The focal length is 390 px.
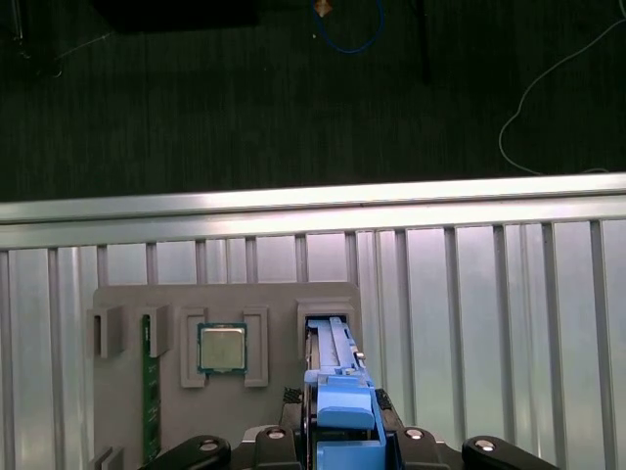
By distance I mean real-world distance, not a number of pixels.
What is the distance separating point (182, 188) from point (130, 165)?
0.17 meters

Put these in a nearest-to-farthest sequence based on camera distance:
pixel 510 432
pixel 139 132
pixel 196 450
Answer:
pixel 196 450 < pixel 510 432 < pixel 139 132

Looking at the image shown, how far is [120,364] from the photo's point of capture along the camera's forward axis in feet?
0.97

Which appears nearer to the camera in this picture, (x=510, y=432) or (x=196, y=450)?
(x=196, y=450)

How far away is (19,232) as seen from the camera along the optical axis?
1.000 feet

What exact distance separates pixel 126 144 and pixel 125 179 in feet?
0.34

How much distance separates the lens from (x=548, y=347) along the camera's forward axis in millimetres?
307

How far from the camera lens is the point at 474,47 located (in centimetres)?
115.3

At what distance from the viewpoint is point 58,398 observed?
0.989 feet

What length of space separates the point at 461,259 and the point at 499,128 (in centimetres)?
100.3

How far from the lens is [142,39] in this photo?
1.13 meters

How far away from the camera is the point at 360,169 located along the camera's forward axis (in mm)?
1130

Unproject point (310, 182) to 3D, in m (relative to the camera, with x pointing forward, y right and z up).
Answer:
(1.127, -0.007, 0.165)

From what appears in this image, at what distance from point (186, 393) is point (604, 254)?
35.0 cm

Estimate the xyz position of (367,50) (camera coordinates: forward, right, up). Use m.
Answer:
(1.141, 0.161, 0.560)

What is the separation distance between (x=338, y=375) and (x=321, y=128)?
3.456 feet

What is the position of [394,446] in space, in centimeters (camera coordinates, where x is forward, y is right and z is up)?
(10.7, 2.3, -5.8)

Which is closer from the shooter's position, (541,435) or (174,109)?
(541,435)

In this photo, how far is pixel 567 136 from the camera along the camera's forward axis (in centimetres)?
115.0

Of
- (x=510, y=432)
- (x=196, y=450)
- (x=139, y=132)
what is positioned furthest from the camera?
(x=139, y=132)

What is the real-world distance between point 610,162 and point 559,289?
1129mm

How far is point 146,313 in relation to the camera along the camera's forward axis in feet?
0.90

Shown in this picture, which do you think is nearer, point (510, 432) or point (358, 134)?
point (510, 432)
